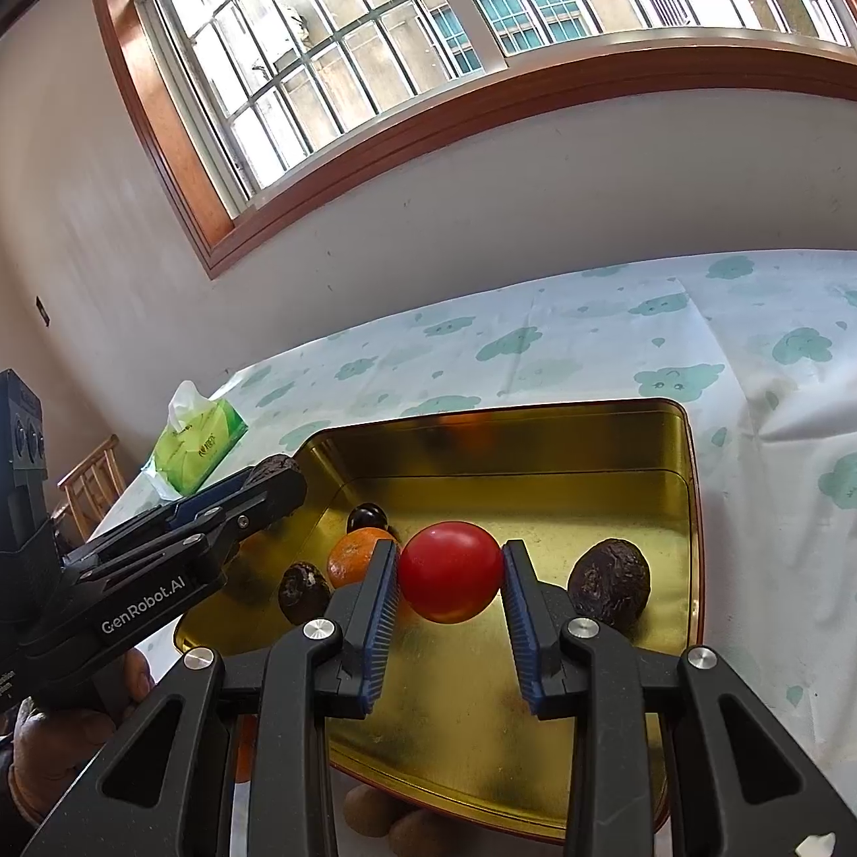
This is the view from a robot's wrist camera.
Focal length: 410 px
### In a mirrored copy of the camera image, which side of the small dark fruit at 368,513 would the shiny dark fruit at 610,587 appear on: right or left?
left

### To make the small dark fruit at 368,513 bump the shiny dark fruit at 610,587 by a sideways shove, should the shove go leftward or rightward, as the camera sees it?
rightward

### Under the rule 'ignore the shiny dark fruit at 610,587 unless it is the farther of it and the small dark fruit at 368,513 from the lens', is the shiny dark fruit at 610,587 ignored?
yes

